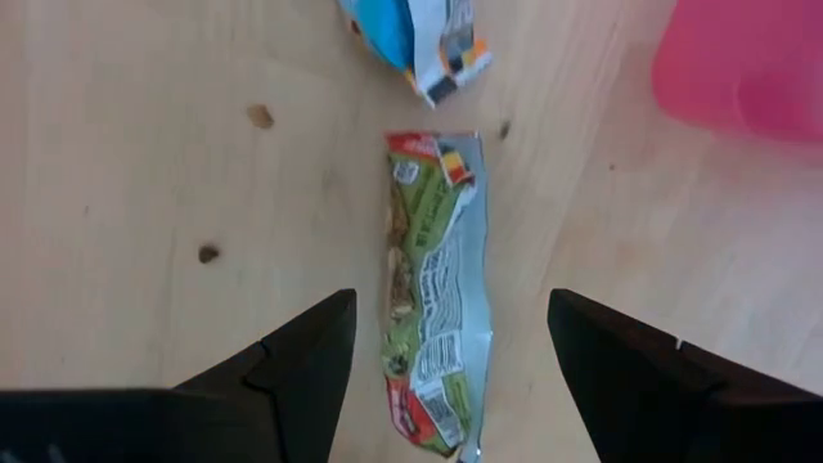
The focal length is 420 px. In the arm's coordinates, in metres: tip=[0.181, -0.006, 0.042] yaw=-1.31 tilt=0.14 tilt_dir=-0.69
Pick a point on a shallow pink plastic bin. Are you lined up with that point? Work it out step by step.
Shallow pink plastic bin: at (738, 62)
Going straight down, the gripper lands at: (437, 270)
Offset right in the picture: about 0.079 m
Offset up in the picture: about 0.063 m
Picture right, in the arm's axes = (cos(yaw), sin(yaw)) = (cos(-1.31), sin(-1.31)) = (0.258, -0.966)
Picture up, in the arm's axes = (-sin(yaw), cos(yaw)) = (0.966, 0.258)
Move = offset right * picture right + offset up * picture up = 0.079 * (0.258, -0.966) + 0.063 * (0.966, 0.258) = (0.081, -0.060) m
Goal = tip + move = (0.181, -0.006) + (0.081, -0.060) = (0.262, -0.066) m
Length of the move = sqrt(0.081^2 + (-0.060)^2) = 0.101 m
Lined up (within 0.02 m)? 0.101 >= 0.02, so no
